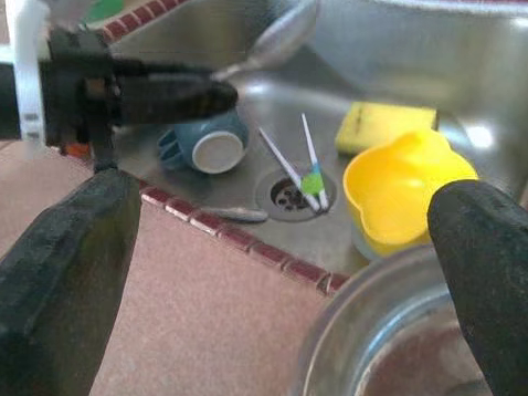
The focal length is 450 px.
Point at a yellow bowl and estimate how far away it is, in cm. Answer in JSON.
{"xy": [391, 181], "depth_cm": 39.2}
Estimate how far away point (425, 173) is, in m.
0.38
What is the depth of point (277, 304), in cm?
18.8
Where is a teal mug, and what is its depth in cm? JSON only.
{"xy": [209, 146], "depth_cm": 45.4}
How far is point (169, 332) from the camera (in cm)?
18.6
